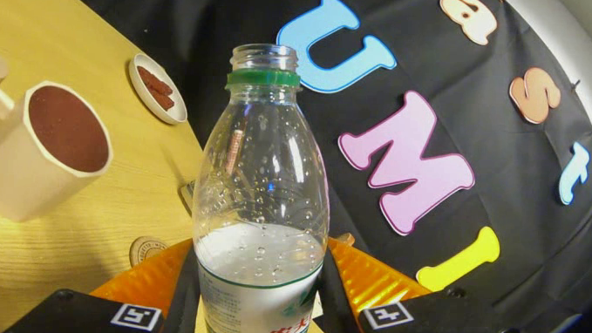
Question: Less than 50mm between the lens and the point at (228, 262)? (yes/no)
Answer: no

Question: Less than 200mm between the lens and the point at (299, 283)? (yes/no)
Answer: yes

Question: Less than 300mm between the lens and the cup seen at (43, 150)? (yes/no)
Answer: yes

Question: Less than 50mm between the lens and the bottle seen at (261, 207)? (yes/no)
Answer: no

Question: Less than 100mm between the lens and the point at (69, 93)? (yes/no)
Answer: no

Question: Less than 300mm between the lens and the point at (338, 276)? (yes/no)
Answer: yes

Question: Camera-to-point at (269, 28) range in millimeters? Leave out the unit.
Answer: 829

Question: The cup seen at (43, 150) is how far from the point at (228, 262) in millimeters? Leave out the unit.
Answer: 130

